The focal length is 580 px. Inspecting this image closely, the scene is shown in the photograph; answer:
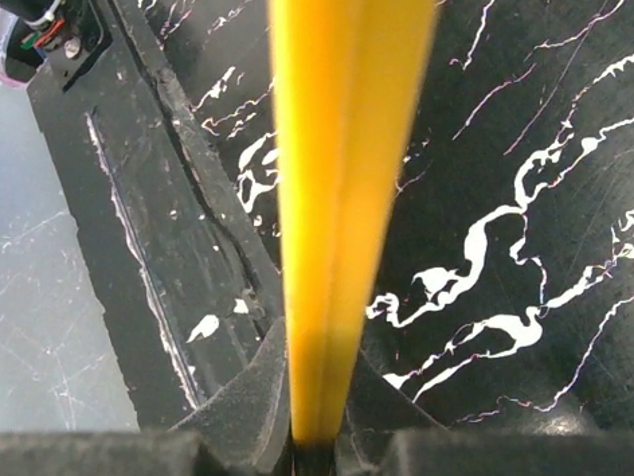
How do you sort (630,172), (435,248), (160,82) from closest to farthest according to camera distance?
(630,172), (435,248), (160,82)

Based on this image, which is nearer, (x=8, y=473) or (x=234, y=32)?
(x=8, y=473)

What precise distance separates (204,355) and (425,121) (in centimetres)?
20.2

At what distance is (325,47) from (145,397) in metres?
0.397

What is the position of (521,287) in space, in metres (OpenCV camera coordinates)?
(0.097, 0.023, 0.275)

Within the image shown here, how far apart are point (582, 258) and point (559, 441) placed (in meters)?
0.253

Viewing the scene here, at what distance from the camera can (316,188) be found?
0.169 feet

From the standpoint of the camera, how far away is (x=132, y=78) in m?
0.478

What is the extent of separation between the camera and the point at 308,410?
82mm

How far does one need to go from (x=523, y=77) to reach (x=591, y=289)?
0.111 m

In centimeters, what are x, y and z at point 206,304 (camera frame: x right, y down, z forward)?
(-7.4, 4.5, 38.9)

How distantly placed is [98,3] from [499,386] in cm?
46.9

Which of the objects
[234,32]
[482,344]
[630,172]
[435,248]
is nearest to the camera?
[630,172]

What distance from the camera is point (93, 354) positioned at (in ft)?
1.445

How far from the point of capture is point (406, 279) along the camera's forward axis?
309 millimetres

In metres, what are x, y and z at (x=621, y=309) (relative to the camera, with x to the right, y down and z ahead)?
(0.132, 0.031, 0.249)

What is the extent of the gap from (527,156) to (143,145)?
294mm

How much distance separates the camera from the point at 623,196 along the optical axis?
257 mm

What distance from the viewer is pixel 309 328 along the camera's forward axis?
0.222 feet

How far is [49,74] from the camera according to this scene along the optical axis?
1.805ft

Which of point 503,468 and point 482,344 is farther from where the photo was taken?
point 482,344

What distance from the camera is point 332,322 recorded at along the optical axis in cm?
6.6

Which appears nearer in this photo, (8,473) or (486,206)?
(8,473)
